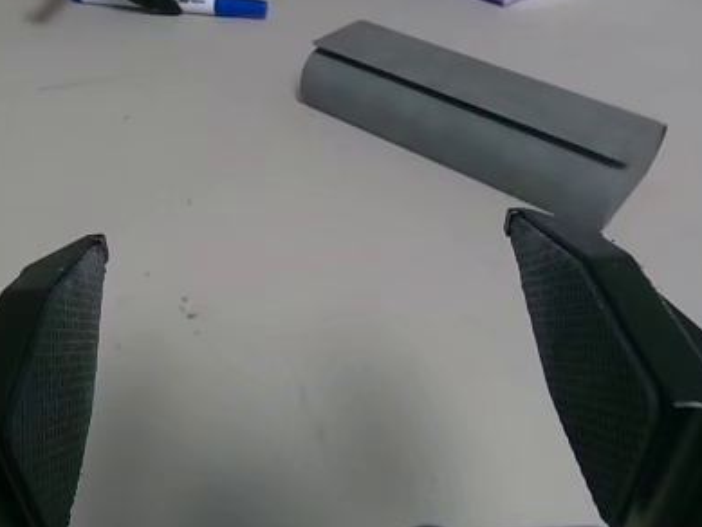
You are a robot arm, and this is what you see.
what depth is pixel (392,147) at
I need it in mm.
337 mm
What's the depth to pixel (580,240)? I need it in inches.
4.5 in
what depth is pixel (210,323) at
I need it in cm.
24.7 cm
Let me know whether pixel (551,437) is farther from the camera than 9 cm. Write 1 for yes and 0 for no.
1
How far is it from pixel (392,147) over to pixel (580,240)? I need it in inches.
9.0 in
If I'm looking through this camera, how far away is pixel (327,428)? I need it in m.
0.220 m
